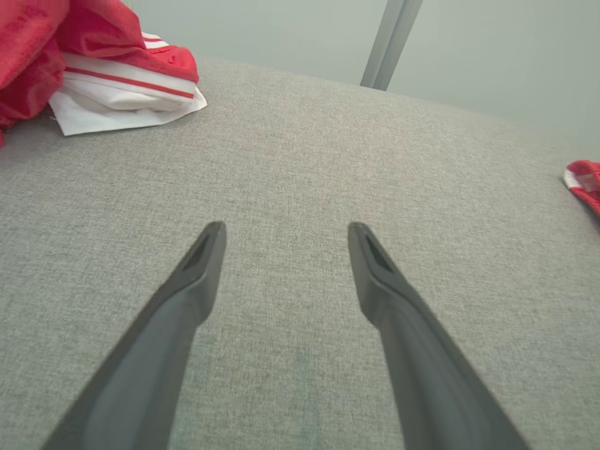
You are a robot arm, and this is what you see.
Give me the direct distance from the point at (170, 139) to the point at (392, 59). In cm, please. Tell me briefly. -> Roughly 56.8 centimetres.
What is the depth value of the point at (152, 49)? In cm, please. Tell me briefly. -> About 24.2 centimetres.
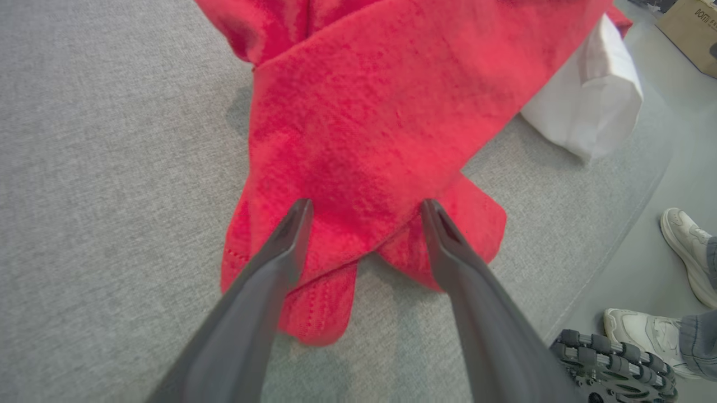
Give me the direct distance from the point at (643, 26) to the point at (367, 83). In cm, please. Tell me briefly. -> Roughly 276.3 centimetres.
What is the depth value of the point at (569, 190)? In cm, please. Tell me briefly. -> About 19.1 centimetres.
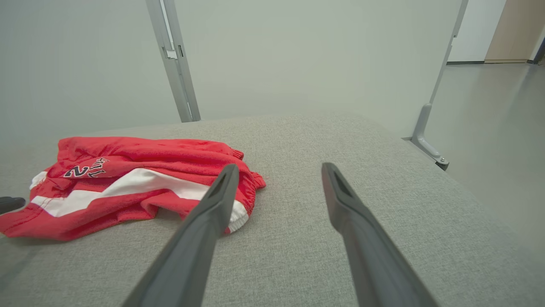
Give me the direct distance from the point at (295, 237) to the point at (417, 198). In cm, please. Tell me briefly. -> Roughly 17.0 centimetres.
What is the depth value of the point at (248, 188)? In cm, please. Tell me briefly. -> About 23.1 centimetres.
